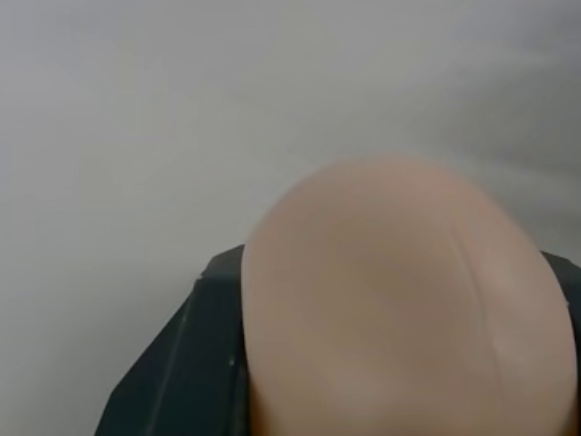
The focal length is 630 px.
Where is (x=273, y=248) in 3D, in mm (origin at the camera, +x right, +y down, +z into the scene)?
(-2, 3, 71)

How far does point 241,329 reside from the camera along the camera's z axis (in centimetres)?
7.0

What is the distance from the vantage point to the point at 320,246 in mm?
68

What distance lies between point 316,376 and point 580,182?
0.281 feet

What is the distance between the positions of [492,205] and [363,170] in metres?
0.02

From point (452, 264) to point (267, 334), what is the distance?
0.02 metres

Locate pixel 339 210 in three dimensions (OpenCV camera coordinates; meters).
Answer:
(0.005, -0.001, 0.070)

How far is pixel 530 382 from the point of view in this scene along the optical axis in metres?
0.06

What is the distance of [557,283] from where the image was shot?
6.9cm

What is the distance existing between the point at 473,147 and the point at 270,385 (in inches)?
3.31

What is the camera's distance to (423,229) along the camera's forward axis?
6.7 centimetres

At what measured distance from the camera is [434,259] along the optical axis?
65mm

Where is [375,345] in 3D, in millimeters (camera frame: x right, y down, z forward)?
(8, 13, 61)

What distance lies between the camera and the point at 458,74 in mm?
150

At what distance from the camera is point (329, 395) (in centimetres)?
6.1

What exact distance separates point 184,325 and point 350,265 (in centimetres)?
1.9

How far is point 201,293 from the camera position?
74 millimetres
